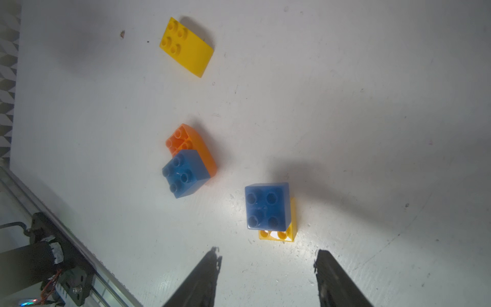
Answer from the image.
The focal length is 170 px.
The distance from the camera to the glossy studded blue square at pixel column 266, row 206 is 5 inches.
